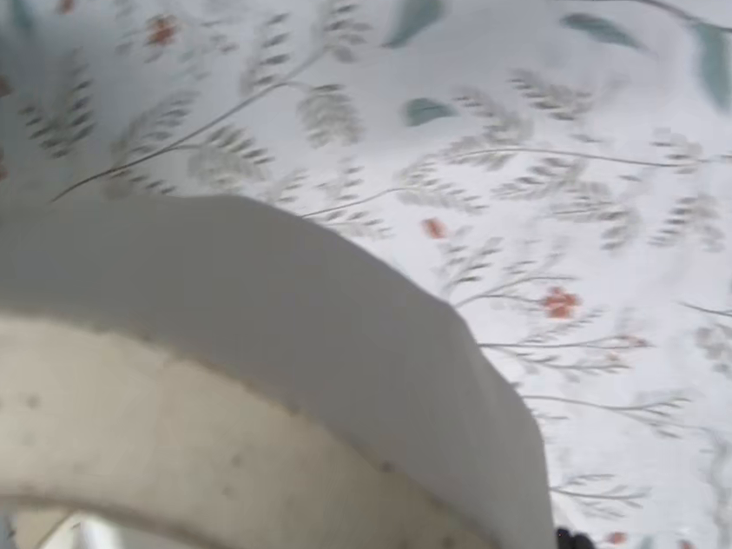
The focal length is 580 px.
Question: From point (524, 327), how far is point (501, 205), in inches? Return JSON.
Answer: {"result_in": 2}

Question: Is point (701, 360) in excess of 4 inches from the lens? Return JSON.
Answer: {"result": true}

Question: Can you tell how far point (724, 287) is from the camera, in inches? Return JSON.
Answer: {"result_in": 9}

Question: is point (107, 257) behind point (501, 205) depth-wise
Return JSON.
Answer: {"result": false}

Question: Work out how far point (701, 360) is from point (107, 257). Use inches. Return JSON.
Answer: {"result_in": 9}

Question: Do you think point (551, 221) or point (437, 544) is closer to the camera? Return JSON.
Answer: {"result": "point (437, 544)"}

